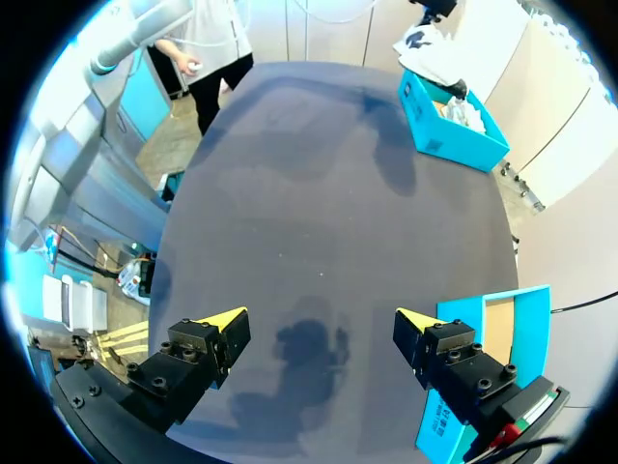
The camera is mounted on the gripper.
What's the z-distance of the point at 454,304 from the camera? Roughly is fine.
31 centimeters.

What distance is there between the point at 178,140 and the point at 454,304? Roughly is fine.
That's roughly 236 centimeters.

how much further is the point at 178,140 than the point at 293,137 from the cam
Roughly is fine.
by 101 centimeters

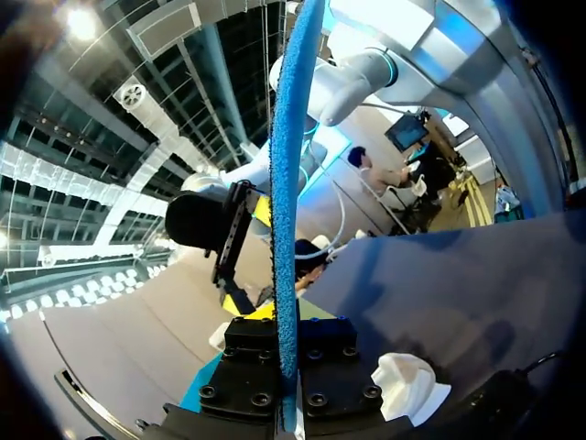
What's the z-distance of the point at 332,224 from the camera? Roughly is fine.
218 centimeters.

What distance is there between the point at 349,88 and the point at 332,224? Roughly is fine.
That's roughly 194 centimeters.

how much further is the point at 126,258 than the point at 305,231 from the cam
Roughly is fine.
by 359 centimeters

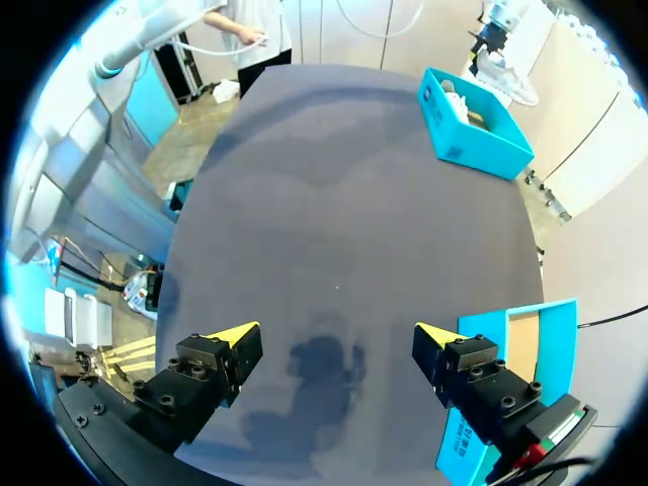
What's the z-distance of the point at 281,292 from the camera? Roughly is fine.
37 centimeters.

What distance is there between the point at 329,206 and the point at 215,295? Roughly is fine.
That's roughly 30 centimeters.

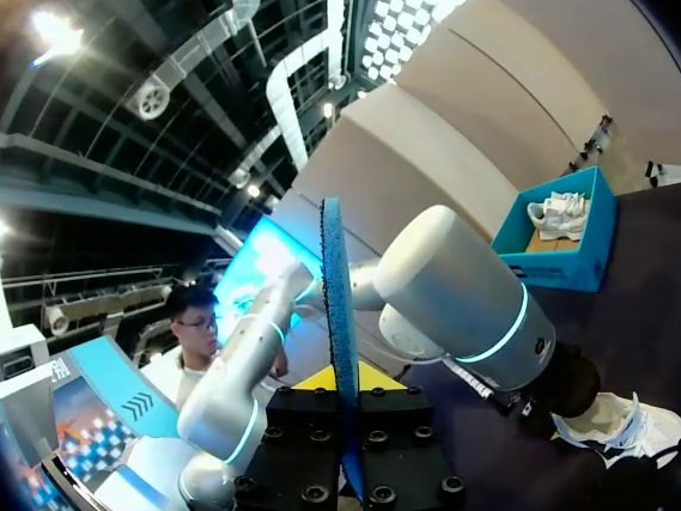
What's the z-distance of the point at 212,263 from the camera? Roughly is fine.
772 centimeters.

What distance is there between the point at 346,56 and the point at 383,144? Roughly is fine.
That's roughly 603 centimeters.

